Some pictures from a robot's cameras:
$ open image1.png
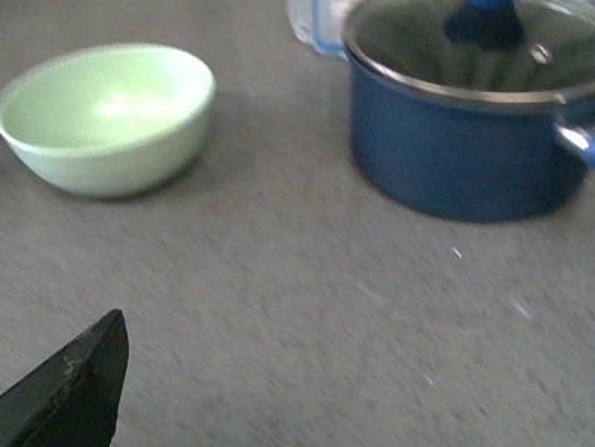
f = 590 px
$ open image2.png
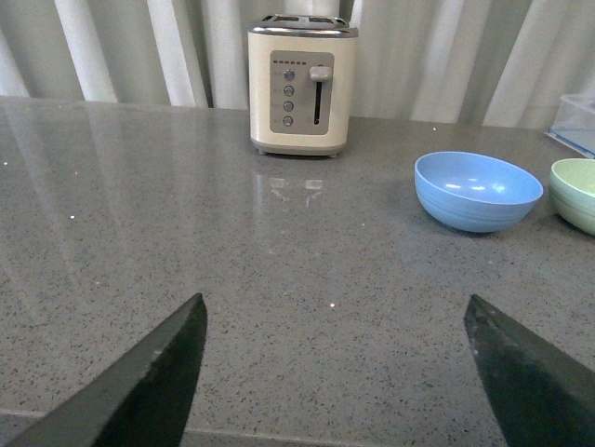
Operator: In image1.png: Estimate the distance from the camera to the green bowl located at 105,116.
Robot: 46.8 centimetres
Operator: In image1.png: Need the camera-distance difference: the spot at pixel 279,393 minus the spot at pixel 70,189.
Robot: -11.4 centimetres
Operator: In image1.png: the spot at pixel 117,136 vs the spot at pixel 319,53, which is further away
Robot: the spot at pixel 319,53
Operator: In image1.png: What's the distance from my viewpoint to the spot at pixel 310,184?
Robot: 42.9 centimetres
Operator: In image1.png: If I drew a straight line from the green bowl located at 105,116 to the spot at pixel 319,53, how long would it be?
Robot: 23.2 centimetres
